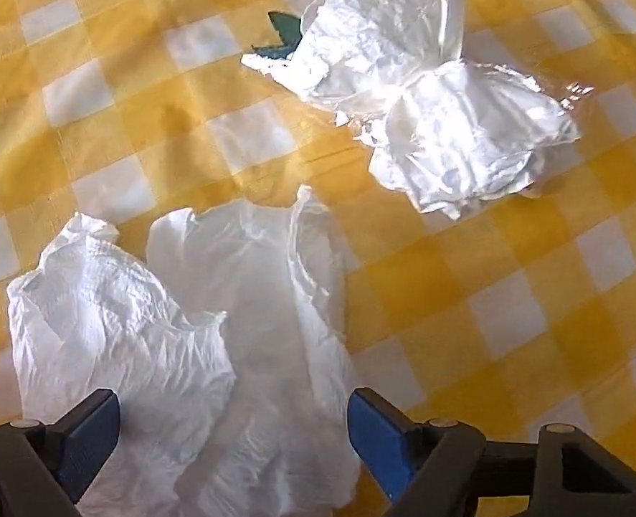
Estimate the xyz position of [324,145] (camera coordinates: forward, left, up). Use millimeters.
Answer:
(221, -3, 47)

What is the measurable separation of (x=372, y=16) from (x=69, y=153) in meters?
0.138

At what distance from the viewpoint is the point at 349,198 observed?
0.216 meters

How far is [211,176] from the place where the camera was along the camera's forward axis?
21.3cm

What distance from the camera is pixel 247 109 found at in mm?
223

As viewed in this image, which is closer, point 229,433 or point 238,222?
point 229,433

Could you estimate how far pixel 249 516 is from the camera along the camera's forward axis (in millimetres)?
139

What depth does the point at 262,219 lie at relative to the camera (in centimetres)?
17.5

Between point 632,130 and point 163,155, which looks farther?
point 632,130

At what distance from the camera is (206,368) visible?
145 mm

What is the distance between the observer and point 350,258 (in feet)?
0.685

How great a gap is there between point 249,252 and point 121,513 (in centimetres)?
8.9

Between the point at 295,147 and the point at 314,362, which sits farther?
the point at 295,147

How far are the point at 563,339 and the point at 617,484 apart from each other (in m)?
0.146

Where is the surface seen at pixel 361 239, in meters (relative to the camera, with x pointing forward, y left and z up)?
(0.211, -0.017, 0.007)

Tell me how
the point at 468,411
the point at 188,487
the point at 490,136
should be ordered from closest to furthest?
the point at 188,487
the point at 490,136
the point at 468,411

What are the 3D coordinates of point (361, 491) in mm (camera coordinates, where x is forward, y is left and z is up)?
(182, -18, -84)

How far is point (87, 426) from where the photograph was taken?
0.368 ft

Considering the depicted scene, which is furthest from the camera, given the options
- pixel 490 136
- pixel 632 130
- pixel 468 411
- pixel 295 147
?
pixel 632 130

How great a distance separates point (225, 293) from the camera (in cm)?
15.6

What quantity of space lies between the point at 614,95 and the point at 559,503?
251mm

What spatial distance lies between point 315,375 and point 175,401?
0.135 ft

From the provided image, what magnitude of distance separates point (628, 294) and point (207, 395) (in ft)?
0.627
